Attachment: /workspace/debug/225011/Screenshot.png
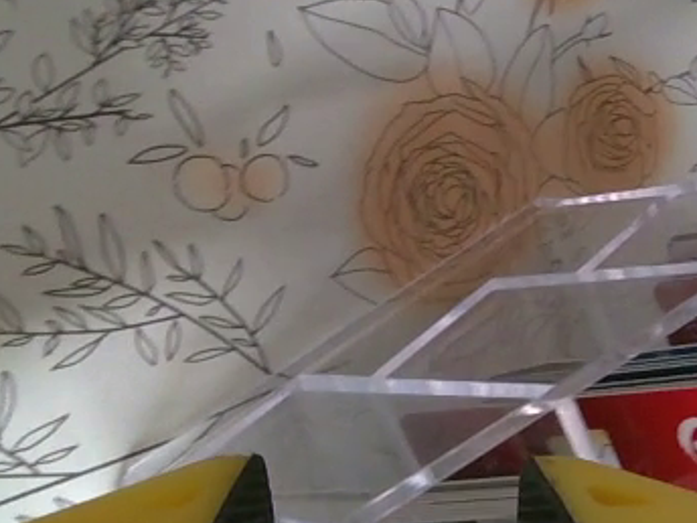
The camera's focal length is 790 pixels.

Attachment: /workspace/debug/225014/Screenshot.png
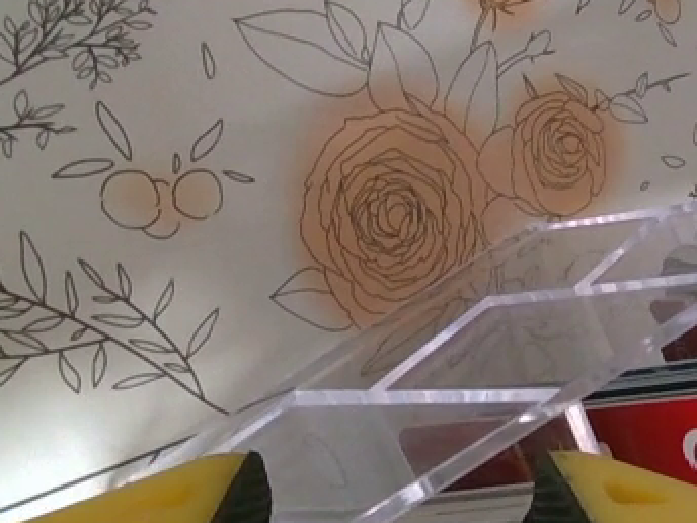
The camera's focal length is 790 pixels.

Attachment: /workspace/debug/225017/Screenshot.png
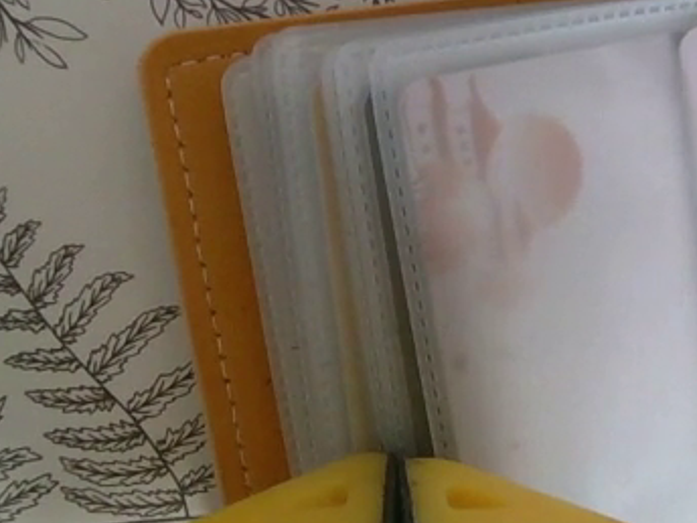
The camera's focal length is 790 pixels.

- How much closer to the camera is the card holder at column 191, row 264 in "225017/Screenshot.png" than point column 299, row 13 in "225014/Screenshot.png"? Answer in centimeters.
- 3.3 cm
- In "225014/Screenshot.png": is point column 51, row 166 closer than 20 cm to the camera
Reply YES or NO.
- YES
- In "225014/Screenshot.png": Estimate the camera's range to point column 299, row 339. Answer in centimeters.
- Approximately 13.7 cm
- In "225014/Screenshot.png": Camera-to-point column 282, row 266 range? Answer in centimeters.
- Approximately 13.5 cm
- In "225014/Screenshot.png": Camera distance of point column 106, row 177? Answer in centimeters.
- Approximately 12.2 cm
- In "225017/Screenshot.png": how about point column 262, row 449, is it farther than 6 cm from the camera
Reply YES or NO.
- YES
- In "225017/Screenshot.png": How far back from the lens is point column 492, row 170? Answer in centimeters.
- Approximately 8.4 cm
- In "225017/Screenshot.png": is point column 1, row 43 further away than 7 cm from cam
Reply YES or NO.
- YES
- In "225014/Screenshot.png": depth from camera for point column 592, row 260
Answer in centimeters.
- Approximately 14.3 cm
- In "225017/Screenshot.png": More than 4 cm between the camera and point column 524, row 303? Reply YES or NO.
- YES
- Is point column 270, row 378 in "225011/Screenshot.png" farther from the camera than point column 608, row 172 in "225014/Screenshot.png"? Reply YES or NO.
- NO
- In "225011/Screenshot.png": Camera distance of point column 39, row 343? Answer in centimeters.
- Approximately 12.1 cm
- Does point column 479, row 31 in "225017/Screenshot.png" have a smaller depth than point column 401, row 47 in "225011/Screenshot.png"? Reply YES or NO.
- YES
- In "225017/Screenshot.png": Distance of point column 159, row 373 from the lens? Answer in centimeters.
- Approximately 10.5 cm
